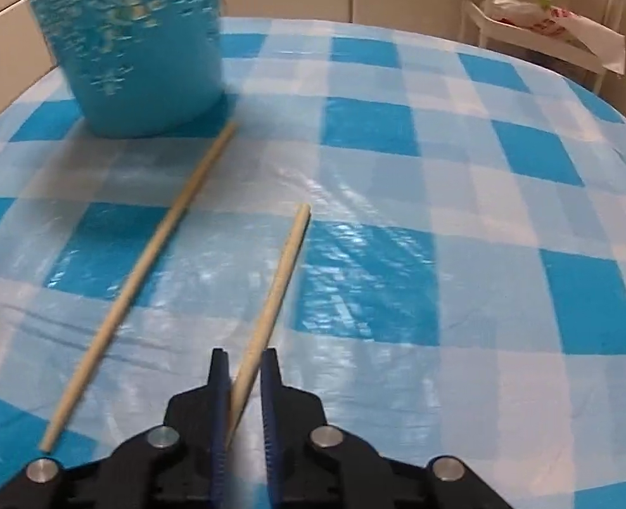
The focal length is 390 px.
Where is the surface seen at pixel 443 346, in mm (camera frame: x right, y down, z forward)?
(50, 33, 137)

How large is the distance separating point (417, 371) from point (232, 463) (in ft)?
0.23

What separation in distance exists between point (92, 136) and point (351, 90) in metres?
0.17

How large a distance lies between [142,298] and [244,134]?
115mm

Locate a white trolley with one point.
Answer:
(547, 42)

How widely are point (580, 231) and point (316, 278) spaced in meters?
0.15

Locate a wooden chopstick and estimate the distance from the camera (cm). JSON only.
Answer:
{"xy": [280, 267], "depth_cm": 15.7}

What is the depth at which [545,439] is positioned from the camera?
112 mm

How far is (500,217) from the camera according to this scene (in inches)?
7.10

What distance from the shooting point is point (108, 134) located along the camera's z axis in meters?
0.21

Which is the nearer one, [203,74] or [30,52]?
[203,74]

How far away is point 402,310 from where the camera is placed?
147 mm

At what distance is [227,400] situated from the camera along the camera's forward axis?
9.8 cm

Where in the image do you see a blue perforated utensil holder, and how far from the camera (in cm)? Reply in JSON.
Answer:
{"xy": [122, 8], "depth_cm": 14.5}

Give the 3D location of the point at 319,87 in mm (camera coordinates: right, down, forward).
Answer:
(7, -114, 250)

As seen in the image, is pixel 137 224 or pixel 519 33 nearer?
pixel 137 224

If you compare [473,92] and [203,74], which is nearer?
[203,74]

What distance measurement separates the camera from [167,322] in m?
0.14

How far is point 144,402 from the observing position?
11.7 cm

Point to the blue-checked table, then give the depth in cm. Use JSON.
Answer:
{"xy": [464, 197], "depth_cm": 18.8}

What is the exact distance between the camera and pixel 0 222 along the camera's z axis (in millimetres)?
166
